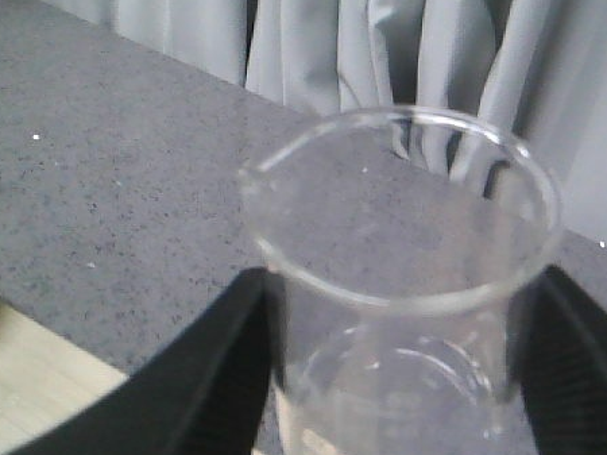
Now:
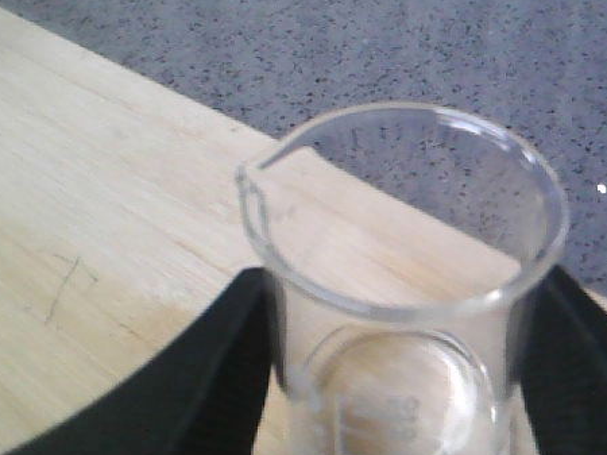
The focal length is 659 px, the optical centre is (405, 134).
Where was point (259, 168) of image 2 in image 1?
moved
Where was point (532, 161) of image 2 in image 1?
moved
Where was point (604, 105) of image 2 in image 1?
hidden
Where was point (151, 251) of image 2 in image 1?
out of view
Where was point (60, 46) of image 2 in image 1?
[92, 367]
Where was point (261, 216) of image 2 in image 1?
moved
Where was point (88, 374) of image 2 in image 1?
out of view
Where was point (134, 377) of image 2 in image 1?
on the gripper
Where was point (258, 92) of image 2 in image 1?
hidden
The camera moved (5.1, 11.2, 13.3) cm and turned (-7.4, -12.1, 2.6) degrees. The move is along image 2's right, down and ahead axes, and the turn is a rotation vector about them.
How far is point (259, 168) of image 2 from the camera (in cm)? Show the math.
Match in image 1: it moved, so can't triangulate
Depth ~ 10.5 cm
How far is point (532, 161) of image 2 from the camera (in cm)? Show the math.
Match in image 1: it moved, so can't triangulate
Depth ~ 10.9 cm
